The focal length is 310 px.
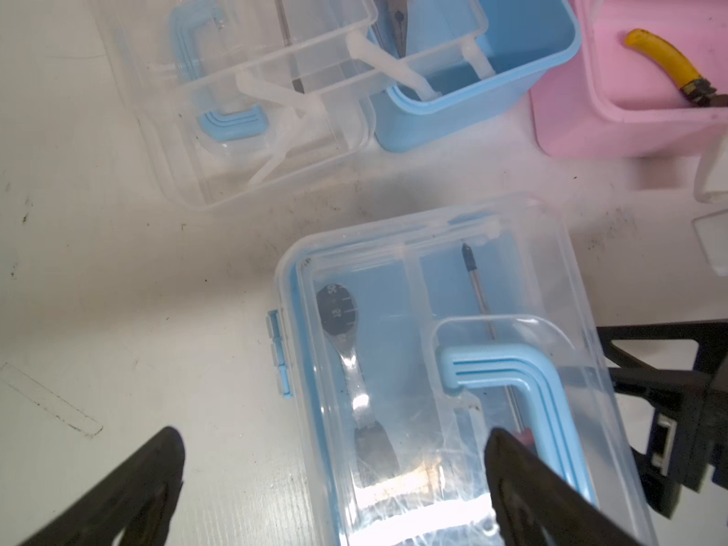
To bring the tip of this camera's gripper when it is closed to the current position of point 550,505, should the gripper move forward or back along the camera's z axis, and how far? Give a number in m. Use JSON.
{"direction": "back", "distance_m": 0.024}

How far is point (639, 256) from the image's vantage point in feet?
1.041

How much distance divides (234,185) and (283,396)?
17.3cm

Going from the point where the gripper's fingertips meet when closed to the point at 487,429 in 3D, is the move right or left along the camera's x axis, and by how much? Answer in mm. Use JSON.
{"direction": "right", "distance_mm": 80}

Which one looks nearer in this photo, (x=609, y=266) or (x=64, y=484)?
(x=64, y=484)

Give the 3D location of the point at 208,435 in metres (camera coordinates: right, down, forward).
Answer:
(-0.123, 0.119, 0.229)

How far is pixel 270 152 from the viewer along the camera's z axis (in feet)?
0.877

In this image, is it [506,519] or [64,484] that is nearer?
[506,519]

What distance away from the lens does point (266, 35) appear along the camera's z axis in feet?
0.926

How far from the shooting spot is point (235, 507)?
8.91 inches

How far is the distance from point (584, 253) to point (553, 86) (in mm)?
143

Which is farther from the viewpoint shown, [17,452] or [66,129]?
[66,129]

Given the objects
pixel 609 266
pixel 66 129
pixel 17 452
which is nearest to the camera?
pixel 17 452

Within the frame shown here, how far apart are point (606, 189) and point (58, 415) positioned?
1.689ft

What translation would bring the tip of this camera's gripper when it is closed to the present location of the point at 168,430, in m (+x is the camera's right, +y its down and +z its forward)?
(-0.051, -0.005, -0.007)

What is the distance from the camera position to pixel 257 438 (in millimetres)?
235

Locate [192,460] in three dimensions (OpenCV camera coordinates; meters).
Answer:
(-0.134, 0.136, 0.225)

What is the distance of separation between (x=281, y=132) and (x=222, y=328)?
17.0 cm

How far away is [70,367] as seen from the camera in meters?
0.218

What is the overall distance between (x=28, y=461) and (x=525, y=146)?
489 mm

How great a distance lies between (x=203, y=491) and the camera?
0.224 metres

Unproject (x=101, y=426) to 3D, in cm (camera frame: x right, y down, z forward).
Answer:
(-20.4, 11.1, 21.7)

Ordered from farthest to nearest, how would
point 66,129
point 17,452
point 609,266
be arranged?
point 609,266 → point 66,129 → point 17,452

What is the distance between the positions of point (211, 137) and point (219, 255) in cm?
10.1

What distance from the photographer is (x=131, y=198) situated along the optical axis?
9.55 inches

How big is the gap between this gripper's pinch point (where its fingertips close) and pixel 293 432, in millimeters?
168

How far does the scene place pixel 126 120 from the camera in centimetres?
25.0
